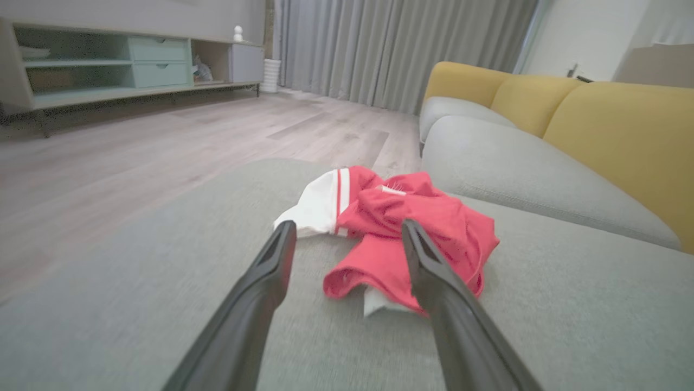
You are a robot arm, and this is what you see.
Given the surface at <60, 26> and the surface at <161, 107>, return the one farther from the camera.

The surface at <161, 107>

How much more depth does the surface at <136, 133> have than the garment at <442, 223>, in feet?

3.9 ft

Tell me how far into the scene the surface at <119, 241> sits, measured from the camera. Give it in feet.

0.8 ft

Length of the straight line joining the surface at <192, 157> and the garment at <442, 223>, in feet?

4.4 ft

Not the pixel distance, the real one: how far is the surface at <136, 133> from the surface at <161, 107>, in feet?

2.1 ft

